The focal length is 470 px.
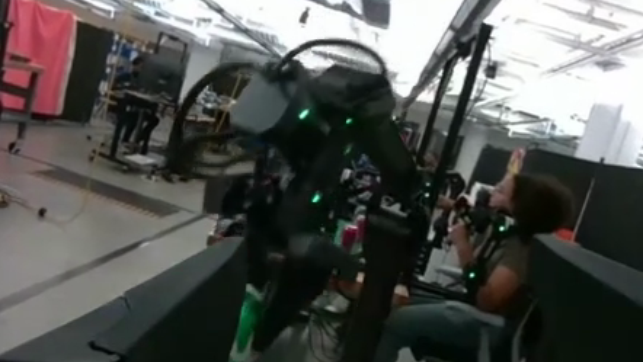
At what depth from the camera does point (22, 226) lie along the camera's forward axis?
11.414ft

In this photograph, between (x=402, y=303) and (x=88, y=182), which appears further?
(x=88, y=182)

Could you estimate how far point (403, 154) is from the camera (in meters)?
0.568

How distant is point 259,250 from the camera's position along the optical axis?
17.60 inches

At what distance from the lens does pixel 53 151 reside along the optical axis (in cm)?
552.5

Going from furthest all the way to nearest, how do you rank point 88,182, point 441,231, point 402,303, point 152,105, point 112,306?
1. point 152,105
2. point 88,182
3. point 441,231
4. point 402,303
5. point 112,306

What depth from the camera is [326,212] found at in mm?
458

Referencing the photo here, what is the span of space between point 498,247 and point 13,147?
210.65 inches

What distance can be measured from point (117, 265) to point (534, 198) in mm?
2710

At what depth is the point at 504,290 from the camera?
72.05 inches

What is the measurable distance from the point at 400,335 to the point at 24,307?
76.23 inches

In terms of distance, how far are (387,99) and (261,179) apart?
0.494ft

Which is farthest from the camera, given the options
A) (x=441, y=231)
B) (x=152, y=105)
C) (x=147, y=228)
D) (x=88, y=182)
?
(x=152, y=105)

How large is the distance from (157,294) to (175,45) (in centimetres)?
610.4

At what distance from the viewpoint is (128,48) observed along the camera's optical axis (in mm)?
5686

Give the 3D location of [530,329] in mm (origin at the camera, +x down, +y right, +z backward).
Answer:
(604, 850, -1866)

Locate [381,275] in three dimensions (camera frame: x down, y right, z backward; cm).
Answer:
(13.2, 8.5, -65.8)

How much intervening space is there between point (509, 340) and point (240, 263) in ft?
6.583

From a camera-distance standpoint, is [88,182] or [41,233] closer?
[41,233]

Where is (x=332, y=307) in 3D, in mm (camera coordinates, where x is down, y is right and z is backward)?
(661, 61, -2470)

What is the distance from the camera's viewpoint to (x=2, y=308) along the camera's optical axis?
2.450 meters

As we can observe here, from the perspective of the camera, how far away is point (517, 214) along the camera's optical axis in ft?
6.016

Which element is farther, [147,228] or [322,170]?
[147,228]
